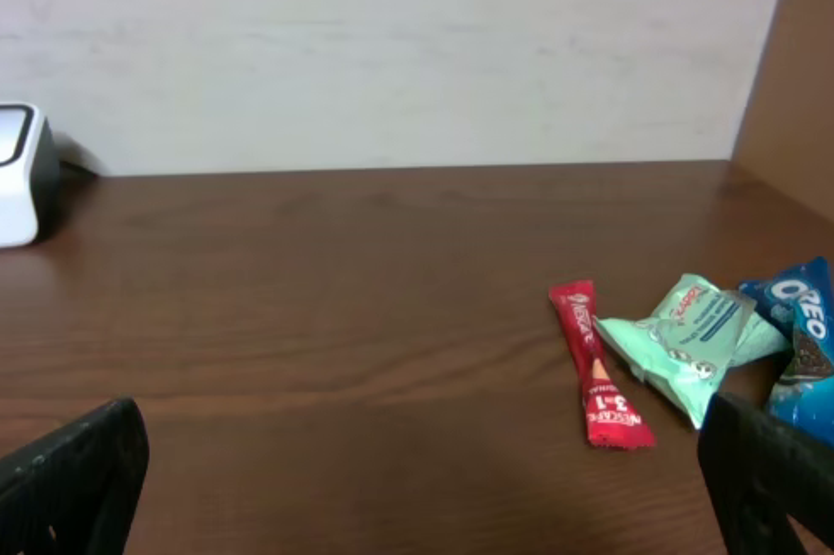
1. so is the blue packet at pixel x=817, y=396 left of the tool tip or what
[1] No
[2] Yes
[1]
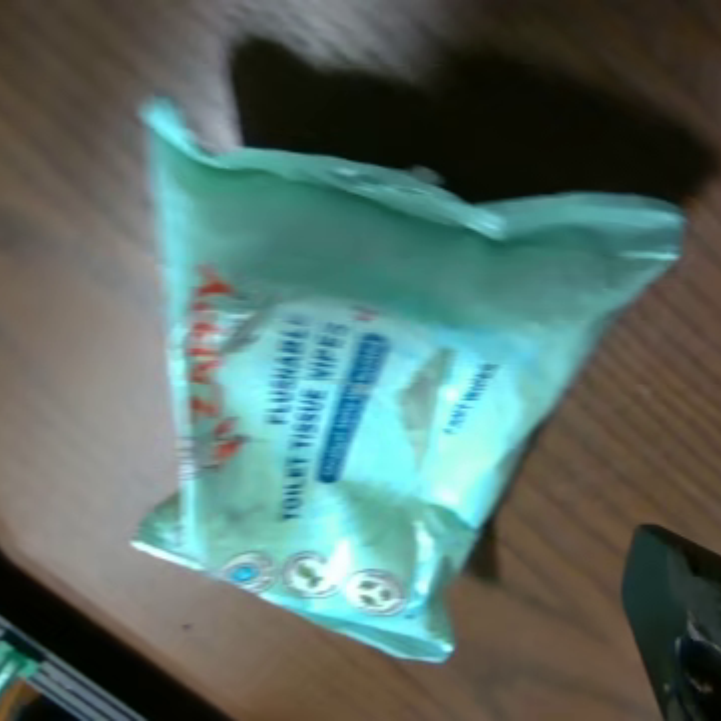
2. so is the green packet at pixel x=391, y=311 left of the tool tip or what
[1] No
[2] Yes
[1]
